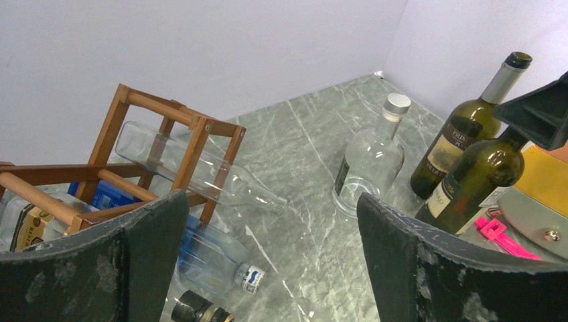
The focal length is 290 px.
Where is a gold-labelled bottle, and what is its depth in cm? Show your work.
Pixel: (470, 127)
Endpoints: (410, 185), (516, 81)
Span in pixels = sqrt((516 - 410)**2 + (185 - 81)**2) = 148 px
Real span ~ 25.2 cm
Distance = focal length * real span / span in pixels = 290 * 25.2 / 148 = 49.4 cm
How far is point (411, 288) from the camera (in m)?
0.09
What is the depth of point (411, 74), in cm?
85.7
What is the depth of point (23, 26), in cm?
39.3
